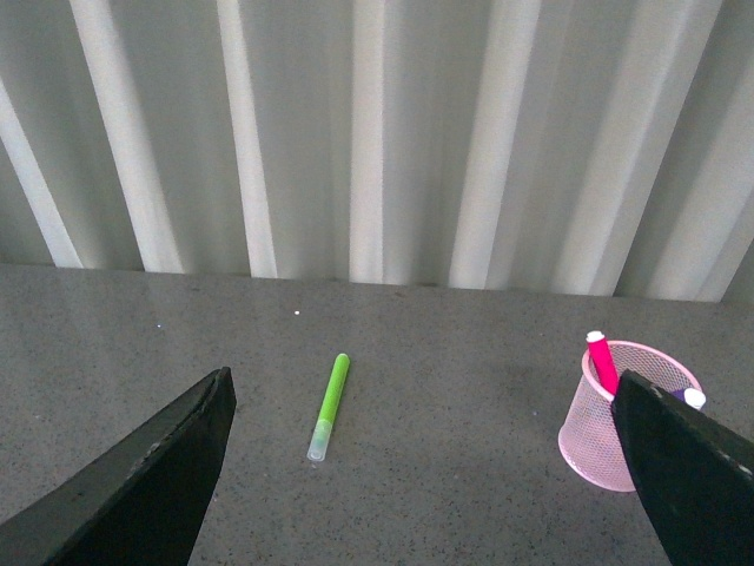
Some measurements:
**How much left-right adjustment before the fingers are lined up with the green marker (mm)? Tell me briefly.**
Around 59 mm left.

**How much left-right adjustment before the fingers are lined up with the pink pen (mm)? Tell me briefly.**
Around 166 mm right.

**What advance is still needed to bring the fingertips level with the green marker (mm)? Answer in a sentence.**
I'd say 227 mm.

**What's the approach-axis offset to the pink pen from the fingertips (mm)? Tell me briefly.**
Roughly 212 mm ahead of the tips.

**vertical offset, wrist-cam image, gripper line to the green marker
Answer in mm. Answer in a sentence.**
Moving 262 mm down aligns it.

